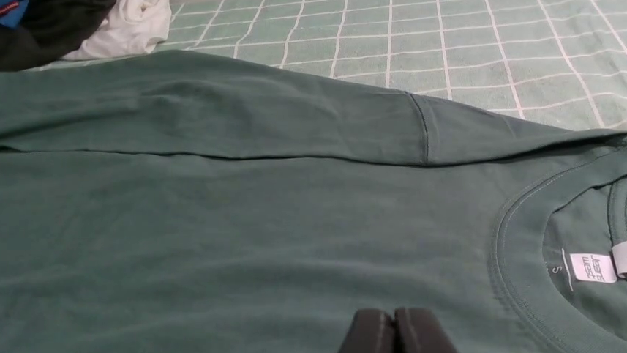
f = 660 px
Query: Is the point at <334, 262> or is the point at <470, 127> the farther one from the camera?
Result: point at <470, 127>
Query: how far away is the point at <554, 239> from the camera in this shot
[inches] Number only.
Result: 13.4
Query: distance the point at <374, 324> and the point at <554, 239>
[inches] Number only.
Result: 10.4
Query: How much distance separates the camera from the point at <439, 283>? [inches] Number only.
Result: 13.0
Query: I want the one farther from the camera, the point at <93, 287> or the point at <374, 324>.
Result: point at <93, 287>
